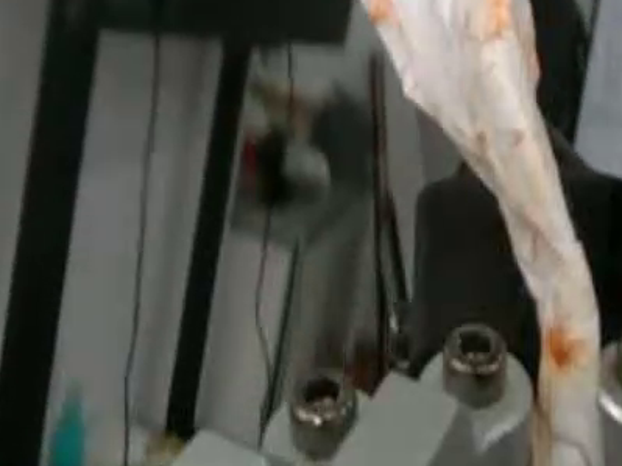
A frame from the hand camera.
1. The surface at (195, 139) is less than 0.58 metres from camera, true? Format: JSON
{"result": false}
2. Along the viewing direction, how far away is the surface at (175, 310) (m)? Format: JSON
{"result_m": 1.398}
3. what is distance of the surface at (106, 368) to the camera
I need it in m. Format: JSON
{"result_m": 1.191}
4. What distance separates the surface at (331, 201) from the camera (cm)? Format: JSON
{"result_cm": 227.0}
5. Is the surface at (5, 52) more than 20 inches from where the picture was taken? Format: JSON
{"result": true}
